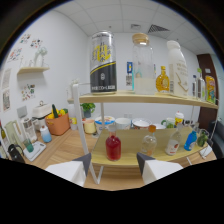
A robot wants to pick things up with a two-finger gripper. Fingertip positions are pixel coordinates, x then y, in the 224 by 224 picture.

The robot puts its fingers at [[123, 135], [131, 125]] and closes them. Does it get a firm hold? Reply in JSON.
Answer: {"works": false, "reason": "misses"}

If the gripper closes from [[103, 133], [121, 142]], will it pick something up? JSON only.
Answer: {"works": true}

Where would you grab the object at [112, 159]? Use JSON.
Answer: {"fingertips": [[103, 142], [121, 134]]}

